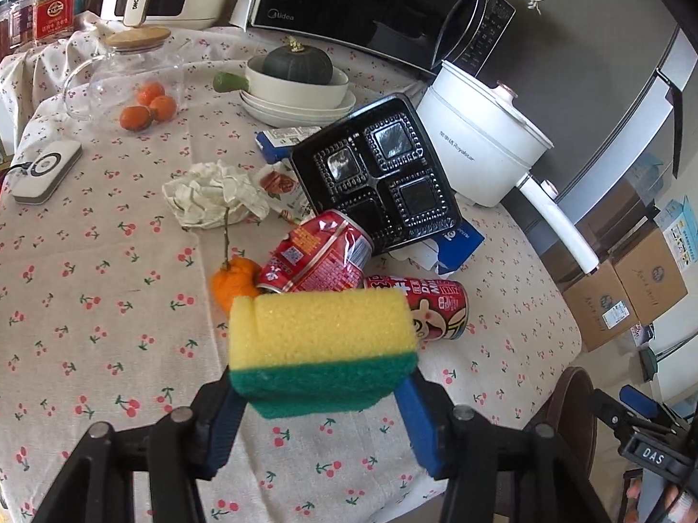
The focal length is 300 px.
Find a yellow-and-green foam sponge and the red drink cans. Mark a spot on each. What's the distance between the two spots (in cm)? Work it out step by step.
Yellow-and-green foam sponge: pixel (321, 350), depth ≈ 8.6 cm
Red drink cans: pixel (319, 259), depth ≈ 21.5 cm
Gap in the image plane ≈ 3.7 cm
Depth gap = 21.5 − 8.6 = 12.9 cm
Total distance = √(gap in the image plane² + depth gap²) = √(3.7² + 12.9²) = 13.4 cm
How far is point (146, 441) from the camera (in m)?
0.065
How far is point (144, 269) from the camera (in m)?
0.205
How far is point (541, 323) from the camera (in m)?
0.332
